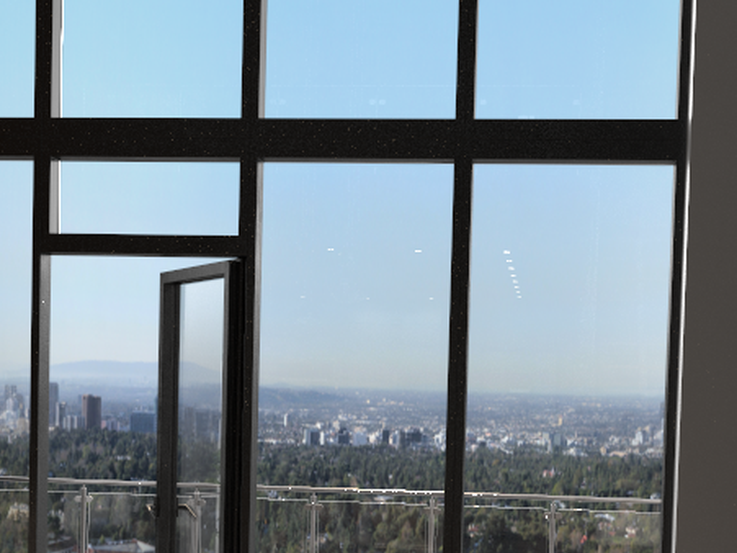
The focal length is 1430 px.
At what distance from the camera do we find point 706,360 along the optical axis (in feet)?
17.6

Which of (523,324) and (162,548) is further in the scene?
(162,548)

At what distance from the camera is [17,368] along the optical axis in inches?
236

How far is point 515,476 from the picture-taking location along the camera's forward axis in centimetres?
569

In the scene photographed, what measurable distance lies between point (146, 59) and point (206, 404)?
1445 mm

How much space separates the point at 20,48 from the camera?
20.0 feet

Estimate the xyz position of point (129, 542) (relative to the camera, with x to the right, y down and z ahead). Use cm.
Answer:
(-179, 198, 1054)

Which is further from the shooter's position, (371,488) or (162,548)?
(162,548)

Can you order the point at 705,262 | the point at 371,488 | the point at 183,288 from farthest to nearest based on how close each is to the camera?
the point at 183,288 → the point at 371,488 → the point at 705,262

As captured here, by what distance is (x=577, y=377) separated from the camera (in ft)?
18.7

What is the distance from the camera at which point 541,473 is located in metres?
5.68

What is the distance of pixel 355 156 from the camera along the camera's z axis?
5770 millimetres

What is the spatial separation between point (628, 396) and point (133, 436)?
18821 millimetres

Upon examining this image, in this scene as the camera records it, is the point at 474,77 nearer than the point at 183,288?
Yes

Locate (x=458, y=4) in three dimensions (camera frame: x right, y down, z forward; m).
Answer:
(0.36, -1.06, 5.88)

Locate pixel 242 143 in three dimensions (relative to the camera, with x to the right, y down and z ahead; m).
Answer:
(-0.50, -0.52, 5.83)

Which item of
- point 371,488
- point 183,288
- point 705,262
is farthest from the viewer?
point 183,288

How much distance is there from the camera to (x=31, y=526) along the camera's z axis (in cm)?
581

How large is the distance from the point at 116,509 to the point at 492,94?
5.85 meters

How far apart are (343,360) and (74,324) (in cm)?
1868

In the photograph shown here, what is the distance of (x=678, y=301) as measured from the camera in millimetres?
5562

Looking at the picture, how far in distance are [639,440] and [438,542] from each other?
899 millimetres

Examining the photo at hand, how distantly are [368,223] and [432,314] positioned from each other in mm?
450
